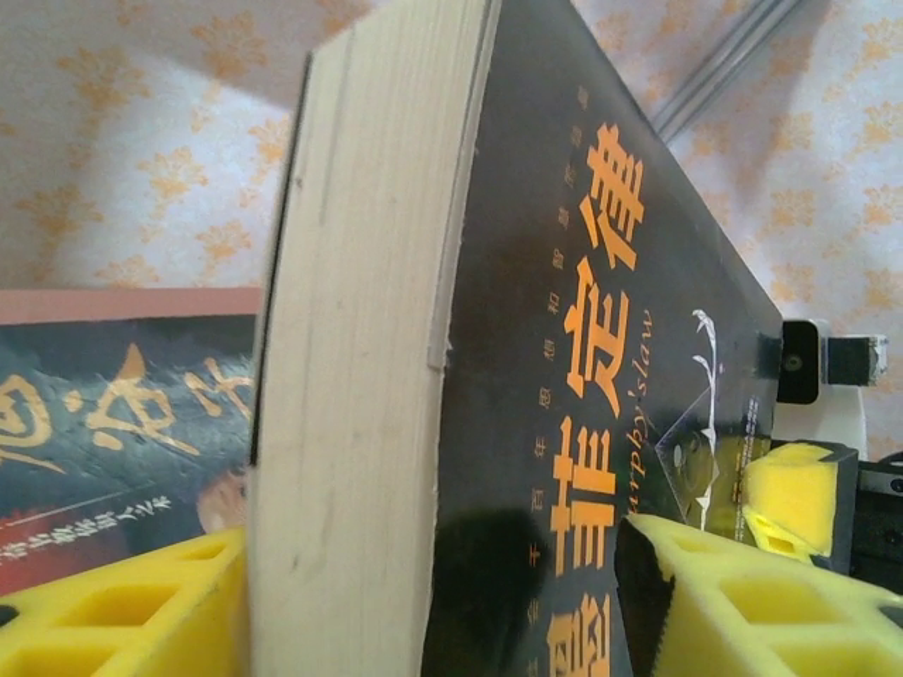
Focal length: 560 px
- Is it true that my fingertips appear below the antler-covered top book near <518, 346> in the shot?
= yes
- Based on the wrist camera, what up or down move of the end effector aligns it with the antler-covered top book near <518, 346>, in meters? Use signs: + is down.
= -0.034
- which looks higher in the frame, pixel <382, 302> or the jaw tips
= pixel <382, 302>
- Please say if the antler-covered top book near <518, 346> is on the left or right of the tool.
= right
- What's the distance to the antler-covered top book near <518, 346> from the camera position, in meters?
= 0.086
